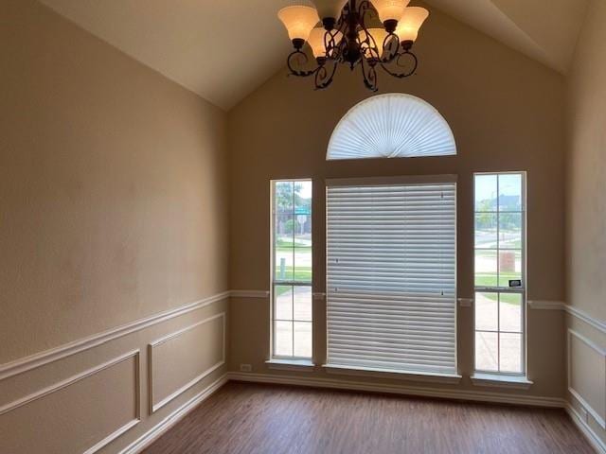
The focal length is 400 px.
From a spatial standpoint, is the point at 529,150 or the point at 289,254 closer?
the point at 529,150

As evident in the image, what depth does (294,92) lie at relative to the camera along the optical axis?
4.14 m

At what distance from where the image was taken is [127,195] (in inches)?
111

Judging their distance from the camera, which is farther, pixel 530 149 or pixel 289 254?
pixel 289 254

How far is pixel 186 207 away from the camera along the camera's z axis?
355 centimetres

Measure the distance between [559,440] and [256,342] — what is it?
9.08 feet

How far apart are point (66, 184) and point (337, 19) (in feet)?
6.07

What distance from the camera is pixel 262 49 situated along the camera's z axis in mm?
3699

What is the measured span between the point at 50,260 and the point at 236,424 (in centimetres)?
202

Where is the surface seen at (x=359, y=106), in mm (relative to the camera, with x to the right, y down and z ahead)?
(569, -1220, 4004)

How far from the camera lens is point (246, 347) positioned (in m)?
4.27

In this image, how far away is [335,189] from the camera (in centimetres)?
405

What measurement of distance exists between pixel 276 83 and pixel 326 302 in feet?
7.70

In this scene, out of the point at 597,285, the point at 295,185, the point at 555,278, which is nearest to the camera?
the point at 597,285

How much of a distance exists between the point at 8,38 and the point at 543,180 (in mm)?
3972

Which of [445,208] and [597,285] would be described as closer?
[597,285]

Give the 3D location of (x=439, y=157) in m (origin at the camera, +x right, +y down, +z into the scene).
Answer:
(1.30, -0.66, 3.78)

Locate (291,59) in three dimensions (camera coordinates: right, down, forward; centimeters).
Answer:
(-12, -174, 411)

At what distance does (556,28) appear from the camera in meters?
3.06

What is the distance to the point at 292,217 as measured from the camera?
4.22m

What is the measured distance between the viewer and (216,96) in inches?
155

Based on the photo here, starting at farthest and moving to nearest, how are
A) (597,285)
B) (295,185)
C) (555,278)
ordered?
1. (295,185)
2. (555,278)
3. (597,285)

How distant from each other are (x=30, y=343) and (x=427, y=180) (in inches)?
130
